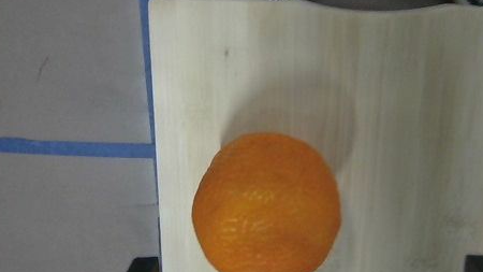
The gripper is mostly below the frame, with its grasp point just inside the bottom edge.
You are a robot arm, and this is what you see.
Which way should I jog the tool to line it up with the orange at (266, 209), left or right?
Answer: Left
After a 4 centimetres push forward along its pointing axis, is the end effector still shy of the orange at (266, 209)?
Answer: Yes
